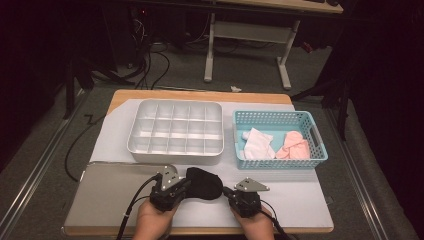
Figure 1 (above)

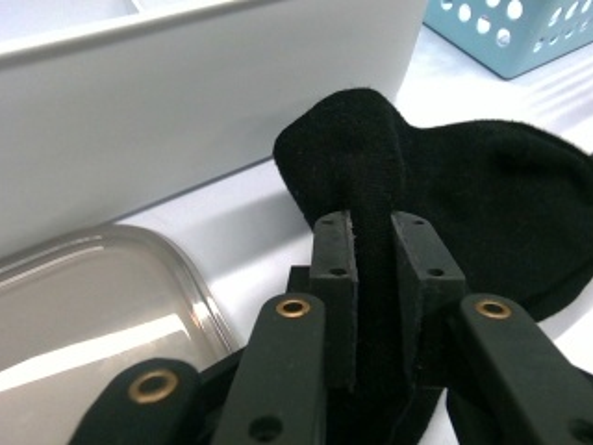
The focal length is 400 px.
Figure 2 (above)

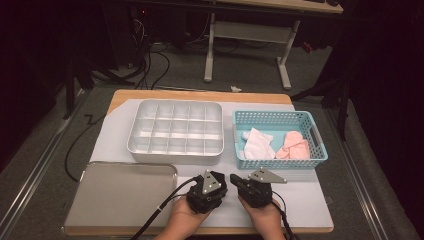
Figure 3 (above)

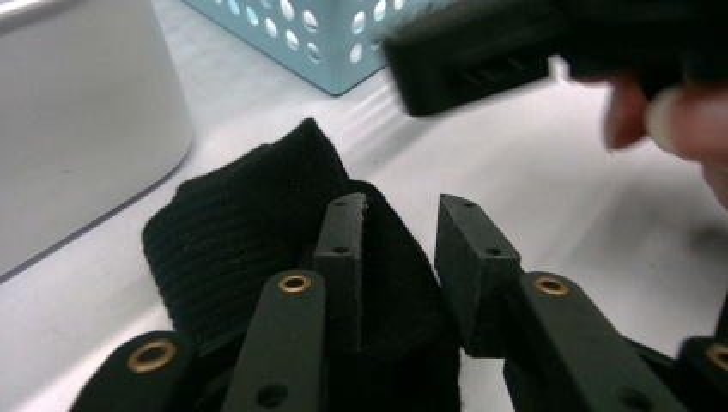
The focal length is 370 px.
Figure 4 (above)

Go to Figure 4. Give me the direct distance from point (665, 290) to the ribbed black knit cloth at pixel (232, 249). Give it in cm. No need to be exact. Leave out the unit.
16

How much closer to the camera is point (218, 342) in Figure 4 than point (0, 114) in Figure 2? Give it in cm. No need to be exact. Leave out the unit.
5

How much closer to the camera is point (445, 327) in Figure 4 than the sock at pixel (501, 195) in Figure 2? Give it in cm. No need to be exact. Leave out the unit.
5

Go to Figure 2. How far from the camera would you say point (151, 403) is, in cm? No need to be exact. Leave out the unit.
5

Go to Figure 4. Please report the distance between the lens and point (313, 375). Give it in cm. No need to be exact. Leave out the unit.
5

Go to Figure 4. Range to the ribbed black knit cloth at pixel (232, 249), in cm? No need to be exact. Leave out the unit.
9

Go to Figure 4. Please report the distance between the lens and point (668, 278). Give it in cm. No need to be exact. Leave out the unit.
15

